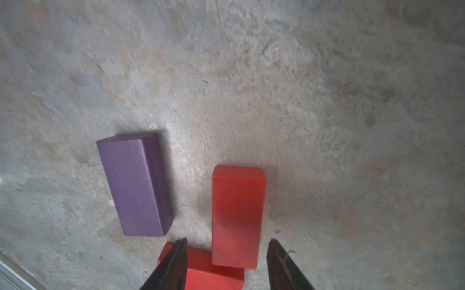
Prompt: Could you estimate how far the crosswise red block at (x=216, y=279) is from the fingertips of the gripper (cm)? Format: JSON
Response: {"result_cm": 4.0}

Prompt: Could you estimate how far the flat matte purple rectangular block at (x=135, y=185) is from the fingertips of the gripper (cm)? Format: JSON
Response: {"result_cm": 6.4}

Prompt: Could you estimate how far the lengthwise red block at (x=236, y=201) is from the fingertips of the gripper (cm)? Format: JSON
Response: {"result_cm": 2.5}

